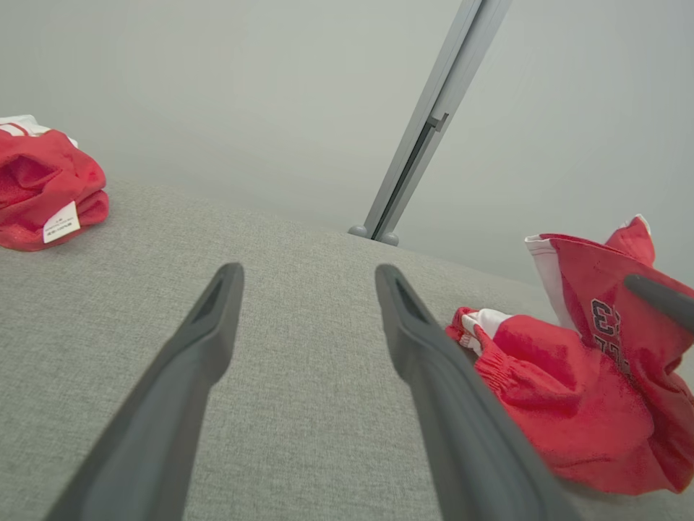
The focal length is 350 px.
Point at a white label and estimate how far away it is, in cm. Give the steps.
Position in the image: (61, 225)
Opposite edges: (43, 230), (77, 214)
Apparent span = √((77 - 43)² + (230 - 214)²) = 38 px
Real span ≈ 2.6 cm
Distance from the camera = focal length · real span / apparent span = 350 · 2.6 / 38 = 23.9 cm
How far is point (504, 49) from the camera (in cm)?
57.9
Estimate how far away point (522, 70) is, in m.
0.595
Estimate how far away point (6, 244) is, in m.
0.252
